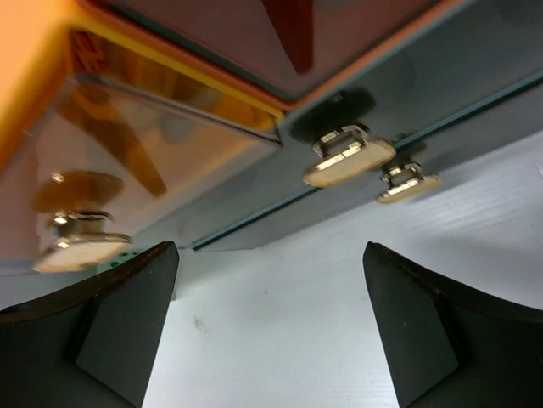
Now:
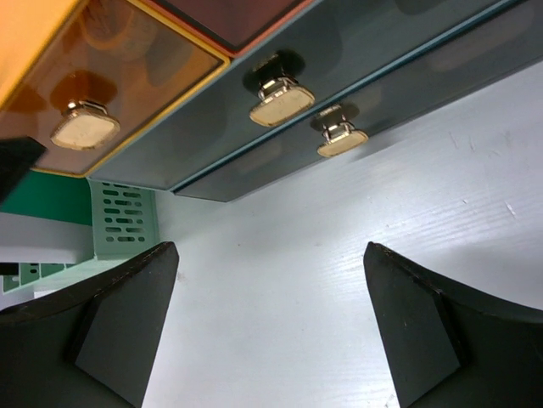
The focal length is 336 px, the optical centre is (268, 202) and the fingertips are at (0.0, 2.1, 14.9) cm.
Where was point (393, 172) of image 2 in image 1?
[464, 215]
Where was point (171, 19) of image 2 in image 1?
[209, 74]
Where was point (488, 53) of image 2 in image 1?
out of view
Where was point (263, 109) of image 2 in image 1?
[324, 171]
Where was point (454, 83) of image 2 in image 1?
out of view
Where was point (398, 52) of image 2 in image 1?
[490, 88]
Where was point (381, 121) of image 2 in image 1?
[452, 153]
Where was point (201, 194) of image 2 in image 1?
[225, 246]
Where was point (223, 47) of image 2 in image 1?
[276, 98]
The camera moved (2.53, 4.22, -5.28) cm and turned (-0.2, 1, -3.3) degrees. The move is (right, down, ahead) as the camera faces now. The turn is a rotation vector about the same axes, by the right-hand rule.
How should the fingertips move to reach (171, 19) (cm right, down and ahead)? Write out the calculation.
Same point in image 1: (209, 74)
Lens distortion: small
Without the rotation = (209, 74) rotated by (0.2, -1, 3.3) degrees = (210, 69)
Disparity in y = 69 - 19 = 50 px
Pixels from centre = 69 - 202 = -133 px
Depth = (focal length * move down - pixels from centre * move ahead) / disparity = (336 * 4.22 - (-133) * (-5.28)) / 50 = (1417.92 - 702.24) / 50 = 715.68 / 50 = 14.3 cm
Right of the camera = (x - centre x) * depth / focal length = (171 - 268) * 14.3 / 336 = -4.1 cm
Down from the camera = (y - centre y) * depth / focal length = (19 - 202) * 14.3 / 336 = -7.8 cm
Offset = (right, down, depth) - fingertips = (-4.1, -7.8, 14.3) - (0.0, 2.1, 14.9) = (-4.1, -9.9, -0.6) cm
Is that point where the fingertips would close? no
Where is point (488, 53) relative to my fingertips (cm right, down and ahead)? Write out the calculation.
Same point in image 1: out of view, so can't triangulate
Depth: about 20.9 cm
Right of the camera: about 13.9 cm
Down from the camera: about -9.4 cm
Offset = (right, down, depth) - fingertips = (13.9, -9.4, 20.9) - (0.0, 2.1, 14.9) = (13.9, -11.5, 6.0) cm
Is that point where the fingertips would close? no
